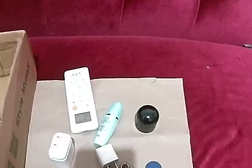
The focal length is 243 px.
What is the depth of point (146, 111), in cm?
39.9
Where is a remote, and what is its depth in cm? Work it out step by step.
Position in the image: (80, 99)
Opposite edges: (67, 102), (93, 98)
Span in the image = √((93 - 67)² + (102 - 98)²) = 26 px
Actual span ≈ 4.8 cm
Distance = focal length × actual span / span in the image = 243 × 4.8 / 26 = 44.9 cm
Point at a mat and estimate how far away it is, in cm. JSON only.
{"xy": [169, 102], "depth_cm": 44.5}
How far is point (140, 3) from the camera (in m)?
0.514
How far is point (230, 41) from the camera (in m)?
0.572
